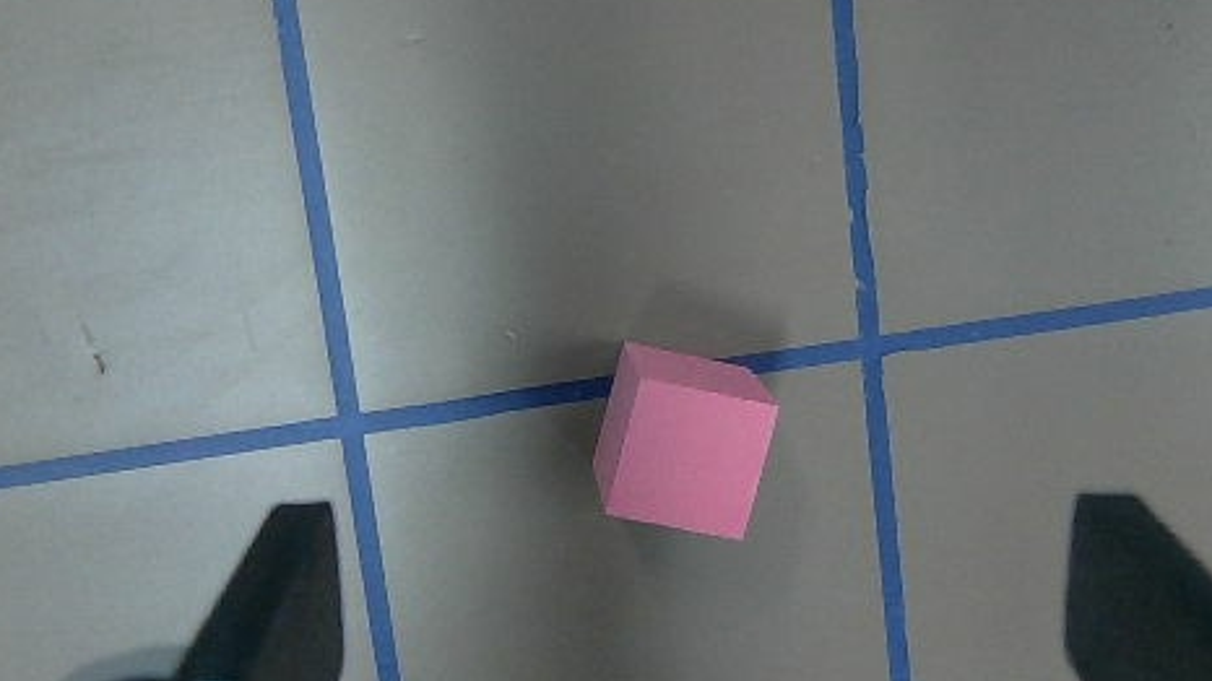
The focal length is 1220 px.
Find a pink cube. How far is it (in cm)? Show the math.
Position in the image: (687, 419)
Endpoints: (605, 423), (762, 462)
Size in the image = √((762 - 605)² + (462 - 423)²) = 162 px
Actual size ≈ 6.7 cm
Distance from the camera = focal length · actual size / size in the image = 1220 · 6.7 / 162 = 50.5 cm
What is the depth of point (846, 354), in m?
0.554
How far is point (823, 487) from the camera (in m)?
0.562
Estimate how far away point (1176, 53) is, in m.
0.551
